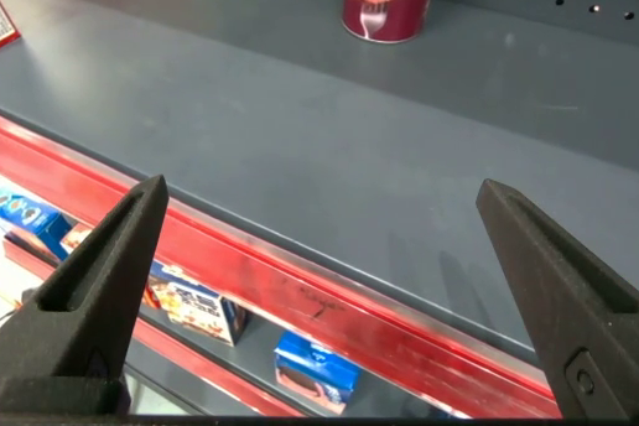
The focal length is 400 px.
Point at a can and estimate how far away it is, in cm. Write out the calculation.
Pixel: (385, 6)
Opposite edges: (343, 11), (426, 11)
Span in pixels = 426 - 343 = 83 px
True span ≈ 7.0 cm
Depth = focal length · true span / span in pixels = 400 · 7.0 / 83 = 33.7 cm
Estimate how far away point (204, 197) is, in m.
0.254
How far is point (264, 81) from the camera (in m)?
0.317
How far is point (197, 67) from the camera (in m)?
0.326
